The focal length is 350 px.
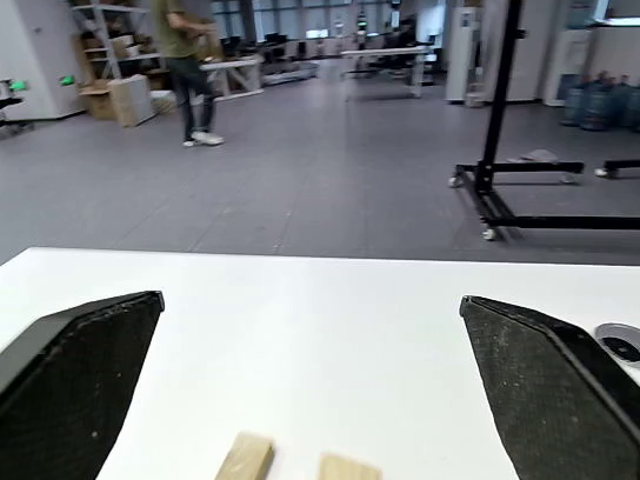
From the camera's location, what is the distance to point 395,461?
22.2cm

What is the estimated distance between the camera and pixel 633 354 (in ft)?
0.947

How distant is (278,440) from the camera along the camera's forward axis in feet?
0.781

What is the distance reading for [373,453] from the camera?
227mm

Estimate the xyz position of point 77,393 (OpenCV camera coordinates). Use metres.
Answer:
(-0.044, 0.028, 0.063)

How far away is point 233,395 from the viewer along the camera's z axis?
0.898 feet

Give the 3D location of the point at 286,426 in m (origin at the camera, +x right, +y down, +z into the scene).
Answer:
(-0.024, 0.135, 0.247)

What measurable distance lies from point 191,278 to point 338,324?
0.194 m

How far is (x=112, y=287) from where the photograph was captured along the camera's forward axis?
16.41 inches

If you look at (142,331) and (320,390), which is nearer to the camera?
(142,331)

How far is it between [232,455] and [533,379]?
0.700 feet

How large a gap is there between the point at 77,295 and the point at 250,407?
10.75 inches

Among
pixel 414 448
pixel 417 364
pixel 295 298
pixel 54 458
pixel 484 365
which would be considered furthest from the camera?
pixel 295 298

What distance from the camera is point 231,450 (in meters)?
0.222

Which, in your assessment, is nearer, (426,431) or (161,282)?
(426,431)

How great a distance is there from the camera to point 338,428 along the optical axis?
0.803 feet

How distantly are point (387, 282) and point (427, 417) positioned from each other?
168 millimetres

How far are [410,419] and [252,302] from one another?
0.651 ft

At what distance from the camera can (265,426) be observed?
248 millimetres

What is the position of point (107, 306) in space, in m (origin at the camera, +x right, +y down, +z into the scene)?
(-0.046, 0.014, 0.076)

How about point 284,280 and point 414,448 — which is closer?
point 414,448

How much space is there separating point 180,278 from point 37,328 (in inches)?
14.94

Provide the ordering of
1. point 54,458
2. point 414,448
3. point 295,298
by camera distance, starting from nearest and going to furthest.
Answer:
1. point 54,458
2. point 414,448
3. point 295,298
